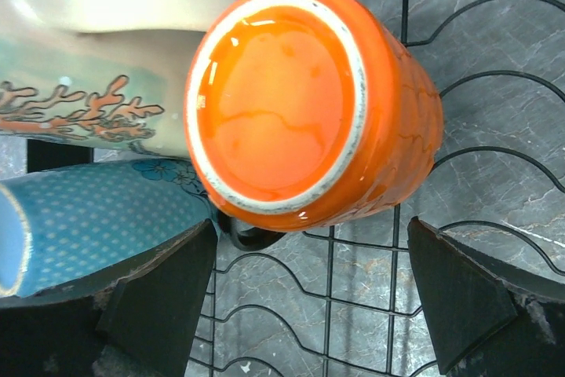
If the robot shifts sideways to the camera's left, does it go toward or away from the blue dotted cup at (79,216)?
toward
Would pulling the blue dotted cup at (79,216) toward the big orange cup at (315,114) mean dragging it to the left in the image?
no
